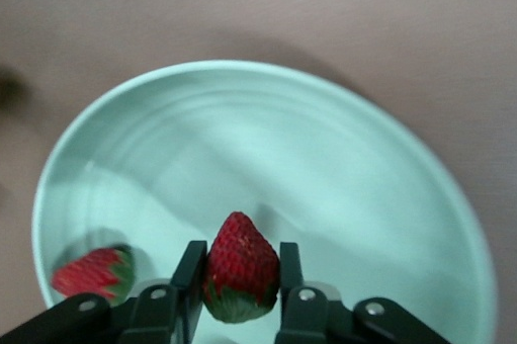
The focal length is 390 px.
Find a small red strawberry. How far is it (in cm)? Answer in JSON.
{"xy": [103, 273], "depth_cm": 18.2}
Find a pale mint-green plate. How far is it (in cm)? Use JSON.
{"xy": [197, 142], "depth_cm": 17.5}
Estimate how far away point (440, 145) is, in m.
0.157
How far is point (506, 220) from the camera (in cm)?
15.9
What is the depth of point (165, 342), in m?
0.090
